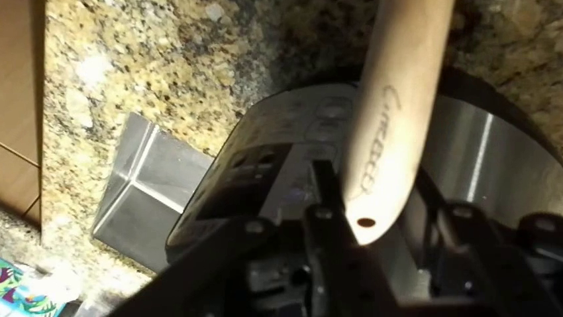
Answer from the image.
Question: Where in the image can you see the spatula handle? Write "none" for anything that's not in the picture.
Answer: [410, 54]

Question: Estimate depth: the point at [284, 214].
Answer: 8 inches

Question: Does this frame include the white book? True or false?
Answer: False

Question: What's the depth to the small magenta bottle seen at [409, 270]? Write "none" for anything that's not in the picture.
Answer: none

